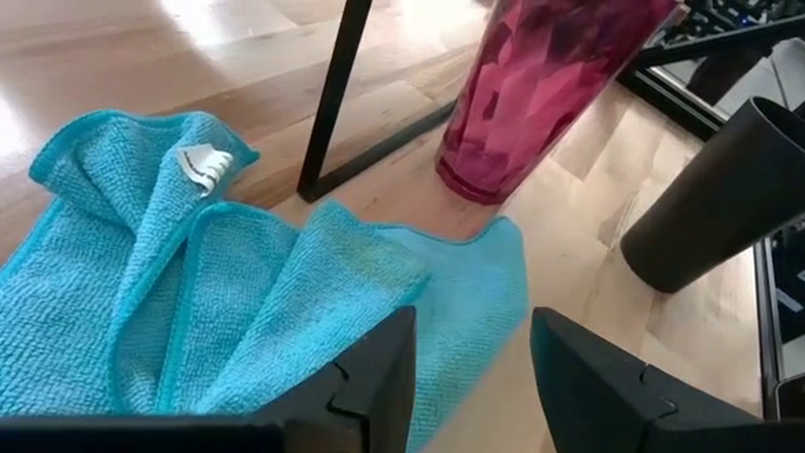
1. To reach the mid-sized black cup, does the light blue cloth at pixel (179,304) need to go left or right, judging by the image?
right
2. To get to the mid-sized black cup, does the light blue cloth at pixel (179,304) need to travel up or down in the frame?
up
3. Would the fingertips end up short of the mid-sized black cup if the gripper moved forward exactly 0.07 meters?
yes
